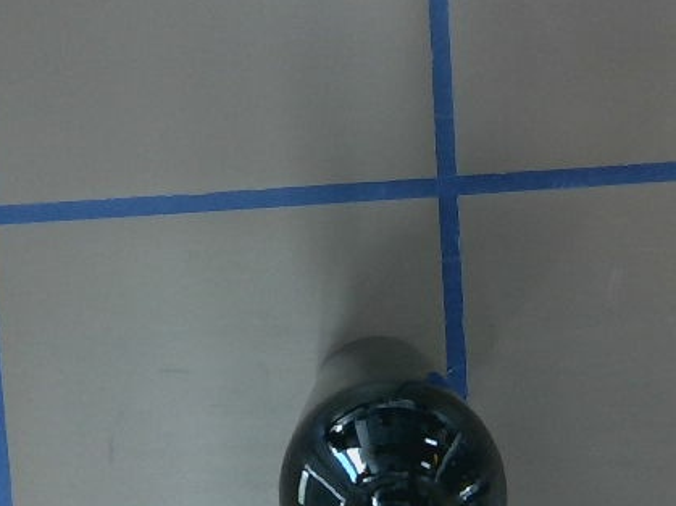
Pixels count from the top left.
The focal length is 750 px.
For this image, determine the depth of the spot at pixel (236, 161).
15.1in
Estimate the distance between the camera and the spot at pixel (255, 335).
15.1in
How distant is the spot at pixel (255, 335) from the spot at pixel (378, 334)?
2.5in
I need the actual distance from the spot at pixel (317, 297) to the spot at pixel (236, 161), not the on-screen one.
3.2in
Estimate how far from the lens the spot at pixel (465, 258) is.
15.0in
